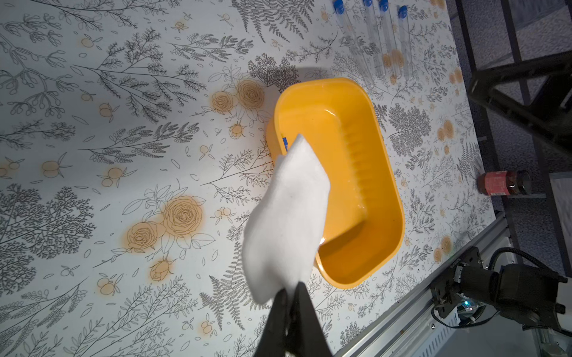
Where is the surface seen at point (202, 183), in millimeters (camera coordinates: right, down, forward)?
(-105, 7, 244)

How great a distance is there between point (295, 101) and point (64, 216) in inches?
10.69

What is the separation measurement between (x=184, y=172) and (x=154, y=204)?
0.147ft

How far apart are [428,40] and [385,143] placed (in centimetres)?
32.5

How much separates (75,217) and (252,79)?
245 millimetres

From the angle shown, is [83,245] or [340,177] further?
[340,177]

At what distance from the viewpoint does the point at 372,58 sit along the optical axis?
404 mm

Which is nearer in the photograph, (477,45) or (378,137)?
(378,137)

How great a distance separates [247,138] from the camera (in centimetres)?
27.4

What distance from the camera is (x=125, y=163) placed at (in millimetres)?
213

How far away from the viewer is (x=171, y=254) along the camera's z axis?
223mm

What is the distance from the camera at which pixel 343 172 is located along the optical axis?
1.107 feet

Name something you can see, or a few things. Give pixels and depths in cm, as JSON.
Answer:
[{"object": "jar", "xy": [503, 183], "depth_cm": 49.2}]

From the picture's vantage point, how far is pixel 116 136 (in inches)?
8.34

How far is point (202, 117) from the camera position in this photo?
25.2 centimetres

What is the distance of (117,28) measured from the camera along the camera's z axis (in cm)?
22.2

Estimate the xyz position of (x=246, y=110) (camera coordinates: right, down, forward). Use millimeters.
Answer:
(-58, -87, 278)

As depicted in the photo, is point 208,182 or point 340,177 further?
point 340,177
